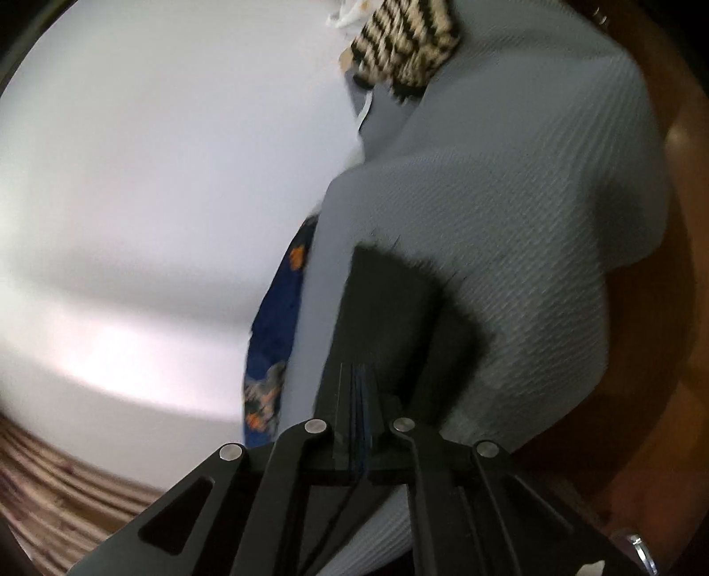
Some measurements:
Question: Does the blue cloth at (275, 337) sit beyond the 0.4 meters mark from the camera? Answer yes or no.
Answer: yes

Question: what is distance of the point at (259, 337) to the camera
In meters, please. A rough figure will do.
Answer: The depth is 0.78 meters.

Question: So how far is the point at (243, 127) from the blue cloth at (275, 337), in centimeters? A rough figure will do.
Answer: Around 60 centimeters, point to point.

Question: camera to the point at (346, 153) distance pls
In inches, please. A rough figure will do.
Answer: Close to 28 inches.

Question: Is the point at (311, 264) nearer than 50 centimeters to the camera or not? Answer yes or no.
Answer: no

